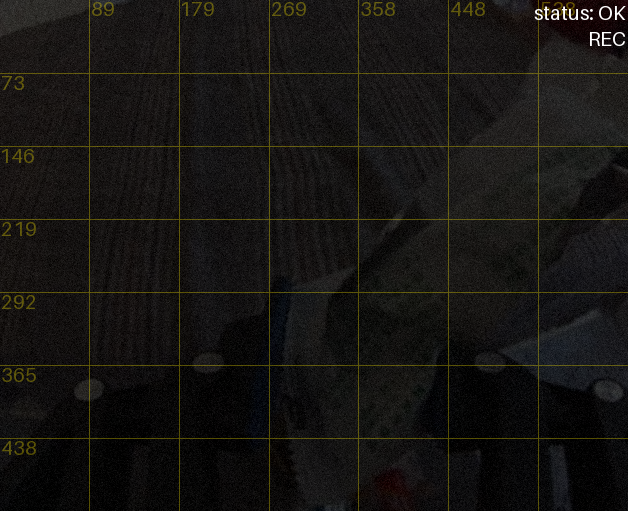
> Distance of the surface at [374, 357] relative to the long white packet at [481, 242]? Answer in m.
0.036 metres
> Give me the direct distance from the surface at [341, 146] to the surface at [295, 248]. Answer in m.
0.105 metres
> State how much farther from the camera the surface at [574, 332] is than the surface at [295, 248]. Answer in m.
0.365 metres
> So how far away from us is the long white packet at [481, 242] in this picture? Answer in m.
0.079 metres
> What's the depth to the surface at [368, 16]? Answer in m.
0.460 metres
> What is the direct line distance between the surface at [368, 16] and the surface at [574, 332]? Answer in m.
0.657 metres
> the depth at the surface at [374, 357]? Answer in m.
0.092 metres
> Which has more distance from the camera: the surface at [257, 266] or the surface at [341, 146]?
The surface at [341, 146]
